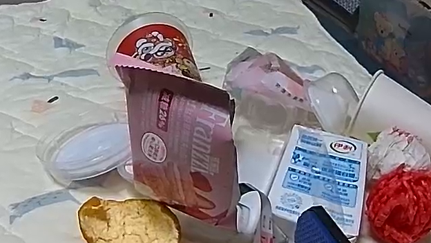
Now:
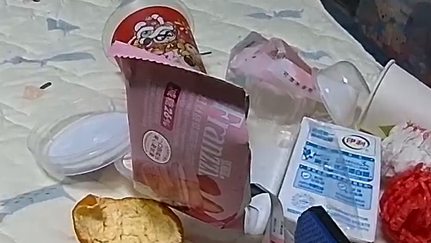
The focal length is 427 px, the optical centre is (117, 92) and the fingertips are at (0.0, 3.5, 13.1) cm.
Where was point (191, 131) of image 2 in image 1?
[183, 131]
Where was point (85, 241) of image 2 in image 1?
[90, 239]
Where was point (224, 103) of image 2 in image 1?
[212, 105]
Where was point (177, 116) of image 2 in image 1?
[170, 119]
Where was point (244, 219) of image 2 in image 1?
[236, 216]
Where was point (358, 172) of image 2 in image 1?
[344, 173]
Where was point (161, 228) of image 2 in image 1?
[160, 226]
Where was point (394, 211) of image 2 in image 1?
[378, 209]
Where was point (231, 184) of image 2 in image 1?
[220, 180]
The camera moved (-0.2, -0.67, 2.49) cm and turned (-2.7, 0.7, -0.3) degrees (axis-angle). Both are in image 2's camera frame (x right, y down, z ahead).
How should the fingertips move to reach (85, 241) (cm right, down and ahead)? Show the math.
In image 1: (90, 239)
Lens distortion: small
Without the rotation = (90, 239) rotated by (2.7, -0.7, 0.3) degrees = (84, 217)
Parallax in y = 217 - 241 = -24 px
Pixels from centre = 217 - 92 = 125 px
Depth = (focal length * move down - pixels from centre * move ahead) / parallax = (427 * (-0.67) - 125 * 2.49) / (-24) = (-286.09 - 311.25) / (-24) = -597.34 / (-24) = 24.9 cm
Right of the camera ~ -1.9 cm
Down from the camera ~ 9.1 cm
From the fingertips = (right, down, depth) - fingertips = (-1.9, 9.1, 24.9) - (0.0, 3.5, 13.1) = (-1.9, 5.6, 11.8) cm
If I closed now, would that point be between the fingertips? no
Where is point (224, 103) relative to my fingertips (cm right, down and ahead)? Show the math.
In image 1: (212, 105)
Lens distortion: small
Without the rotation = (212, 105) rotated by (2.7, -0.7, 0.3) degrees = (206, 85)
Parallax in x = 206 - 224 = -18 px
Pixels from centre = 206 - 117 = 89 px
Depth = (focal length * move right - pixels from centre * move ahead) / parallax = (427 * (-0.2) - 89 * 2.49) / (-18) = (-85.4 - 221.61) / (-18) = -307.01 / (-18) = 17.1 cm
Right of the camera = (x - centre x) * depth / focal length = (224 - 117) * 17.1 / 427 = 4.3 cm
Down from the camera = (y - centre y) * depth / focal length = (103 - 92) * 17.1 / 427 = 0.4 cm
From the fingertips = (right, down, depth) - fingertips = (4.3, 0.4, 17.1) - (0.0, 3.5, 13.1) = (4.3, -3.1, 4.0) cm
If I closed now, would that point be between the fingertips? no
